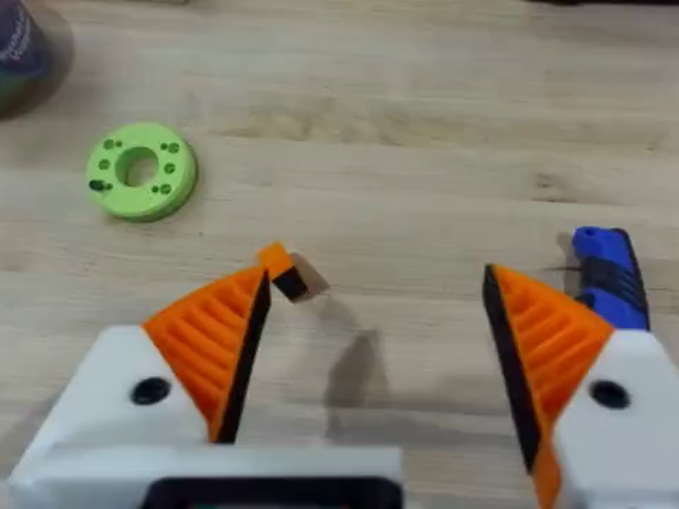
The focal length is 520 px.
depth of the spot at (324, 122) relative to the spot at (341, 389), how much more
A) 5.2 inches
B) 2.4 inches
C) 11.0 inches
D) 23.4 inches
B) 2.4 inches
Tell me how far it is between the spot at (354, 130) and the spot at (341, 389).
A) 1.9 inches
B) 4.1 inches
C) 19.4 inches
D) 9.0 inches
D) 9.0 inches
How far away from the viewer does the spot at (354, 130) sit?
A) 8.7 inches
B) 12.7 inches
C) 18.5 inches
C) 18.5 inches
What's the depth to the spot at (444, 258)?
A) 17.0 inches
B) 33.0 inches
A) 17.0 inches
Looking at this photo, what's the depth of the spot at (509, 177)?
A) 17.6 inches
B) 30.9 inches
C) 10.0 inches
A) 17.6 inches
